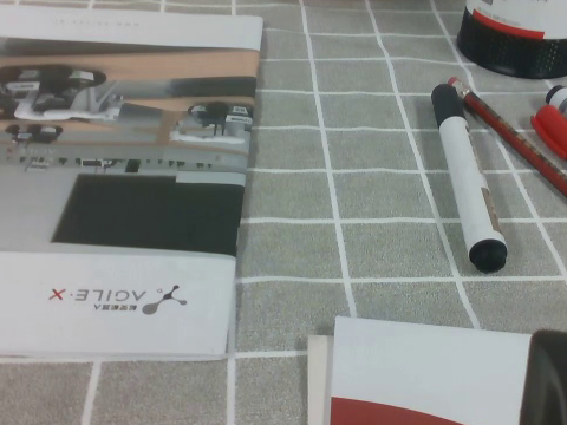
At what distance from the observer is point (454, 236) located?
0.326 meters

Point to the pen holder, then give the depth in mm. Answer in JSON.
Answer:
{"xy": [538, 5], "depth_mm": 421}

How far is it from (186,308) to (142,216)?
6.1 centimetres

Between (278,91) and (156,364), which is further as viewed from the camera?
(278,91)

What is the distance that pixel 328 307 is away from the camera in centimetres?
28.8

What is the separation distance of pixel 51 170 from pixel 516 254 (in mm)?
222

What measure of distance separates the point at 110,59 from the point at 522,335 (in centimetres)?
29.5

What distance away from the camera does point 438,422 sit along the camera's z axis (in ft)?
0.798

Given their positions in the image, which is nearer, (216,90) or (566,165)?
(566,165)

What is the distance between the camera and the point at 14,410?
0.816ft

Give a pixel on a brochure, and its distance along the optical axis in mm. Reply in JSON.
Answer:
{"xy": [95, 176], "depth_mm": 349}

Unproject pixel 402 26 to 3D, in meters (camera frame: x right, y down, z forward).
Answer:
(0.083, -0.129, 0.500)

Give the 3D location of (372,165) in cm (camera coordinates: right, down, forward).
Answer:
(4.6, -2.4, 36.8)

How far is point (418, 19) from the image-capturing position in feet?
1.671

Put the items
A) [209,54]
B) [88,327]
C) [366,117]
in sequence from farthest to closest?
[209,54] → [366,117] → [88,327]

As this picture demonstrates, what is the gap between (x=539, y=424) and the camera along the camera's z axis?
10.6 cm

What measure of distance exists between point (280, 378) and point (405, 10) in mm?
345

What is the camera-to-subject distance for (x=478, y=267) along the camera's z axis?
0.304 m

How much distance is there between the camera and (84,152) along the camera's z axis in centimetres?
36.4
